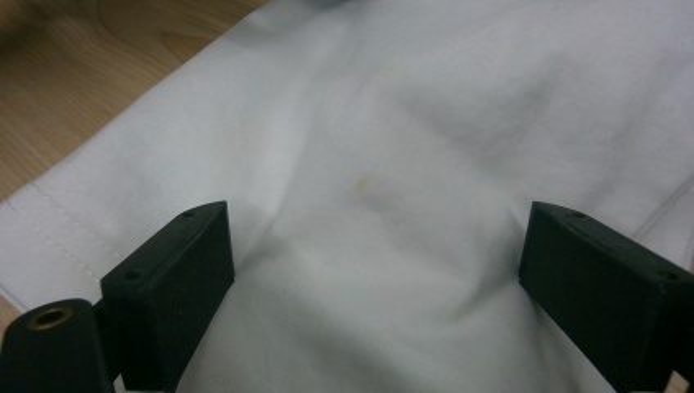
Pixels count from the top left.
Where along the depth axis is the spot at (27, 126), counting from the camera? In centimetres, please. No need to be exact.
The camera is 13 cm from the spot at (27, 126).
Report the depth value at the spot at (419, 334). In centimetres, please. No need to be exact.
Roughly 8 cm from the viewpoint.
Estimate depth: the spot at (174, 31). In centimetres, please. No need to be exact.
It's roughly 16 cm from the lens.
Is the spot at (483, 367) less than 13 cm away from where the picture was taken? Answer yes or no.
yes
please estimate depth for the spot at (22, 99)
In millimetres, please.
Depth: 140 mm.
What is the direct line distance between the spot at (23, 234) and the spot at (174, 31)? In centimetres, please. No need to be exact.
My estimate is 10 cm.
